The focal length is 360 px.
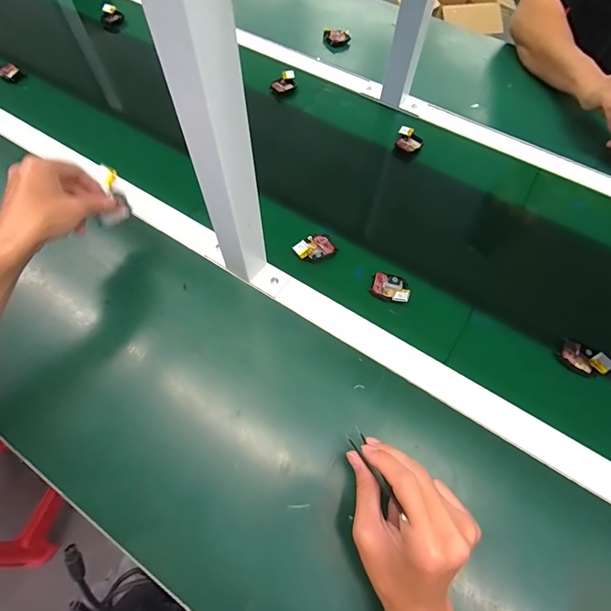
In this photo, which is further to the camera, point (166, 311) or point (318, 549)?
point (166, 311)

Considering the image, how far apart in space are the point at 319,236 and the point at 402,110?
332 millimetres

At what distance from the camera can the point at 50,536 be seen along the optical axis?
874 mm

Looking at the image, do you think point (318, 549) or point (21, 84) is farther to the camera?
point (21, 84)

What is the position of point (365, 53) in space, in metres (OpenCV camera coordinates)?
(0.138, -0.579, 0.819)

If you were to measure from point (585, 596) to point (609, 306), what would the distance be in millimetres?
892

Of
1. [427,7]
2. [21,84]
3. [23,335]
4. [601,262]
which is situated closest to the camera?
[23,335]

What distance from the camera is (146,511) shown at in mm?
354

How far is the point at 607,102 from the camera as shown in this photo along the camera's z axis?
1.803 ft

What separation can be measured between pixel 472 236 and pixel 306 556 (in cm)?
101.4

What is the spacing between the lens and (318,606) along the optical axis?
32.5 centimetres

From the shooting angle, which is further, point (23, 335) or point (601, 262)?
point (601, 262)

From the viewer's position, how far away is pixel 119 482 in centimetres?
35.9

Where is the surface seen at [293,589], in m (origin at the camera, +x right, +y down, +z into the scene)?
(-0.011, 0.262, 0.329)

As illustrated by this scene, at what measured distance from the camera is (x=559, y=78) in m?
0.631

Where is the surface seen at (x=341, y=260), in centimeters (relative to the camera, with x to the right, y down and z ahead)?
(5.0, -6.2, 49.1)

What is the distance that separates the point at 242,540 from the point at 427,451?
20.7cm

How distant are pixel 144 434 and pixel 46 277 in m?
0.258

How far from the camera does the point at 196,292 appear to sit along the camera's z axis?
0.461 metres

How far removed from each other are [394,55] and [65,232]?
0.552 meters

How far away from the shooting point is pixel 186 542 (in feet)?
1.135

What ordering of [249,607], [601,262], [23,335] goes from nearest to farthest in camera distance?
[249,607] < [23,335] < [601,262]

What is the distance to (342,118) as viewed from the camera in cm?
68.7
